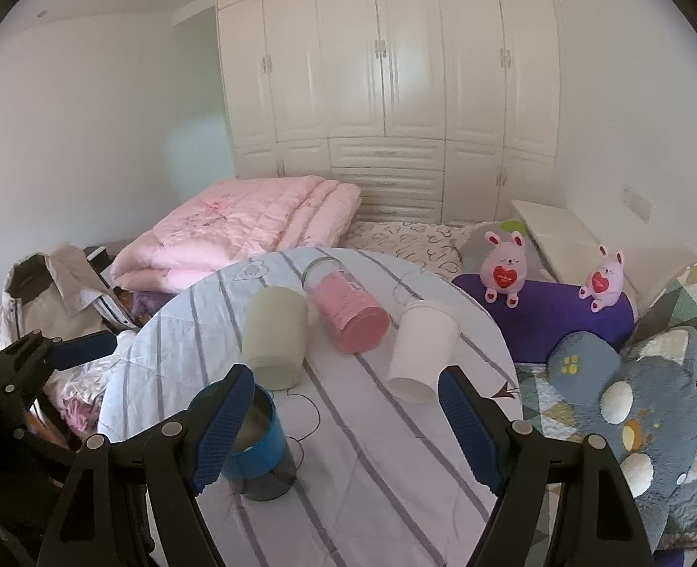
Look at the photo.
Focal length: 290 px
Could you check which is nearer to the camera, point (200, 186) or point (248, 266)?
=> point (248, 266)
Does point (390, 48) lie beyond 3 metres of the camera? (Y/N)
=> N.
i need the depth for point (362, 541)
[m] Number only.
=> 0.166
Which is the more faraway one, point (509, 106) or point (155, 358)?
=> point (509, 106)
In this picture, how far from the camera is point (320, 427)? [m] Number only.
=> 0.264
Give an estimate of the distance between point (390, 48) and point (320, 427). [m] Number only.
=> 1.968
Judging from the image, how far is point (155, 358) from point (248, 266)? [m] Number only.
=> 0.240
